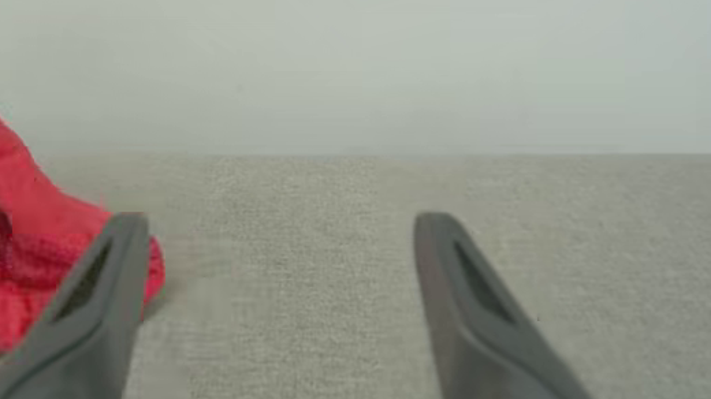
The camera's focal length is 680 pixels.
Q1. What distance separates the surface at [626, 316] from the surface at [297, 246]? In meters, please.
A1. approx 0.149 meters

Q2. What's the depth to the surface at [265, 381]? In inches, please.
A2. I'd say 10.0 inches.

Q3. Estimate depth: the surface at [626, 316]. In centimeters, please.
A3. Roughly 30.0 centimeters.

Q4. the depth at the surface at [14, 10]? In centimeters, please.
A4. Roughly 53.3 centimeters from the viewpoint.

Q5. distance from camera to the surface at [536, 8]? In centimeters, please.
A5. Roughly 55.3 centimeters.

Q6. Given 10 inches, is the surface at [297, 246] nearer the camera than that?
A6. No.

